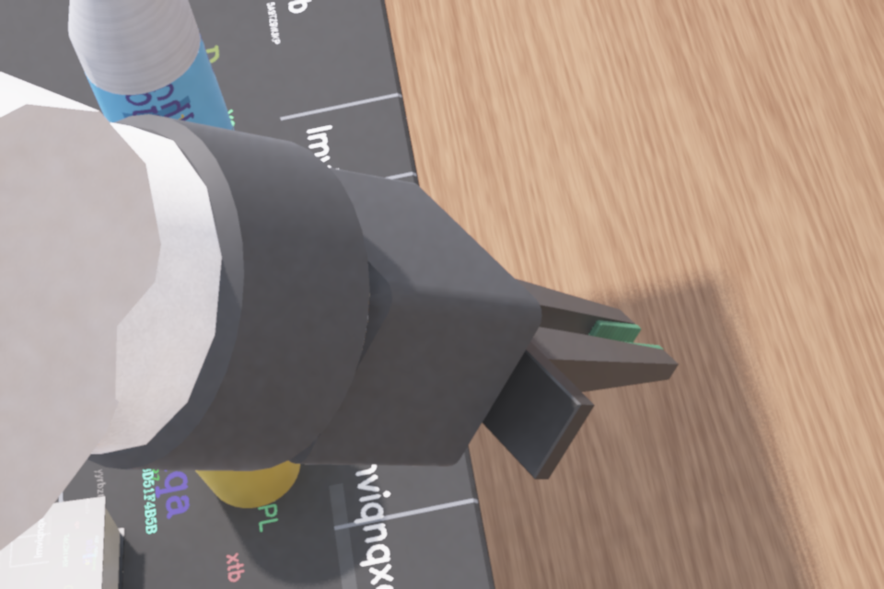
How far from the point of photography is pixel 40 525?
830mm

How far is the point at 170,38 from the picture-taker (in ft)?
2.79

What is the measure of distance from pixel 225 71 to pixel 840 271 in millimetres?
814

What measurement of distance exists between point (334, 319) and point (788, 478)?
1.24 m

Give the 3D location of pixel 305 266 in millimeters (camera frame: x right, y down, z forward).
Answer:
(-27, -6, 355)

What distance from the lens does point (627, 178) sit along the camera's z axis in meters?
1.76

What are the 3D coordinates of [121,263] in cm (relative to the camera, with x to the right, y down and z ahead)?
(-5.8, -0.6, 31.9)

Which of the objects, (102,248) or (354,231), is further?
(354,231)

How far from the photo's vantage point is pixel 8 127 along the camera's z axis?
0.913 feet

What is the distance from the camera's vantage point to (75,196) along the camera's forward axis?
0.30 metres

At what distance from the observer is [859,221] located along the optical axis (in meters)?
1.69

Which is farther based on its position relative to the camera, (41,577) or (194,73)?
(194,73)

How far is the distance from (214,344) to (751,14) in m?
1.59

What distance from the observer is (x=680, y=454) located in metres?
1.57

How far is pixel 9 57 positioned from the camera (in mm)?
1057

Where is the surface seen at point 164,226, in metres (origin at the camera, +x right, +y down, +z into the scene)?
(-0.052, -0.013, 0.335)

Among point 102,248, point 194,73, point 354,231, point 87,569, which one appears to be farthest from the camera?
point 194,73

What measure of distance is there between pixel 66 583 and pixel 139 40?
25.6cm

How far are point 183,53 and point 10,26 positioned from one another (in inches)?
9.92

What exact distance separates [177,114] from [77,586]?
23.8 centimetres

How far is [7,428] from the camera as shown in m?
0.31

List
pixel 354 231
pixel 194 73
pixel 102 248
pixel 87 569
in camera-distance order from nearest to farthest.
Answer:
1. pixel 102 248
2. pixel 354 231
3. pixel 87 569
4. pixel 194 73

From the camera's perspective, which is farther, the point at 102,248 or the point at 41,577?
the point at 41,577
